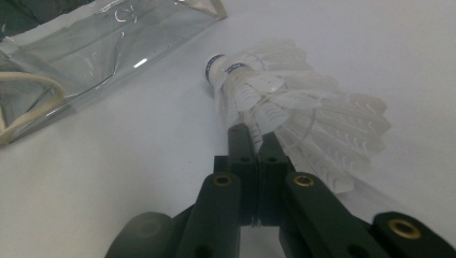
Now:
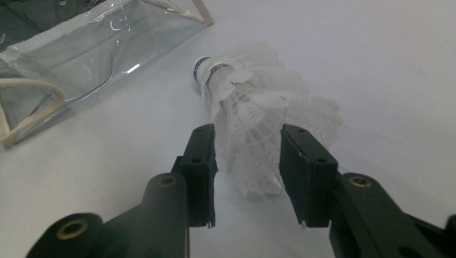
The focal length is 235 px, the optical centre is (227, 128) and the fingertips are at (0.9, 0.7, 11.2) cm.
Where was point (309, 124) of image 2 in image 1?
[343, 130]
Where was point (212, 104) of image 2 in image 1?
[227, 108]
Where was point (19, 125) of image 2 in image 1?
[16, 122]
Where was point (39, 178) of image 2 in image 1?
[33, 183]
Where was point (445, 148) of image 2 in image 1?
out of view
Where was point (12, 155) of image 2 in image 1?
[6, 155]
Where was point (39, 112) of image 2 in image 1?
[36, 108]
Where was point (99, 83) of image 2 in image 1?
[102, 79]
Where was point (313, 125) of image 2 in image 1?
[349, 131]
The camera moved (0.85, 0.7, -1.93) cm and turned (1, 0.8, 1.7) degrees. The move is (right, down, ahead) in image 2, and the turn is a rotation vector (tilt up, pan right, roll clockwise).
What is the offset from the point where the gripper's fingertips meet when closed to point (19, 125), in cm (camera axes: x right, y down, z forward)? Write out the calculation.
Same point in image 1: (16, 122)
Lens distortion: small
With the camera's turn undone = (16, 122) rotated by (-1, -0.8, -1.7) degrees = (10, 132)
Parallax in x = 10 - 19 = -9 px, too small to triangulate
Depth by eye ≈ 21.2 cm
Right of the camera ≈ -19.0 cm
Down from the camera ≈ -0.3 cm
From the fingertips = (right, down, depth) - fingertips = (-19.0, -0.3, 21.2) - (0.9, 0.7, 11.2) = (-19.9, -1.0, 10.0) cm
Would closing now pinch that exact spot? no
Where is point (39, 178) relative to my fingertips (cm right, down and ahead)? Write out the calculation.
Same point in image 1: (33, 183)
Lens distortion: small
With the camera's turn undone = (33, 183) rotated by (-1, -0.8, -1.7) degrees = (28, 194)
Parallax in y = 194 - 178 = 16 px
Pixels from centre = 194 - 128 = 66 px
Depth = (focal length · move down - pixels from centre · move ahead) / parallax = (235 · 0.7 - 66 · (-1.93)) / 16 = (164.5 - (-127.38)) / 16 = 291.88 / 16 = 18.2 cm
Right of the camera ≈ -14.8 cm
Down from the camera ≈ 4.0 cm
From the fingertips = (right, down, depth) - fingertips = (-14.8, 4.0, 18.2) - (0.9, 0.7, 11.2) = (-15.7, 3.3, 7.0) cm
Would closing now pinch that exact spot? no
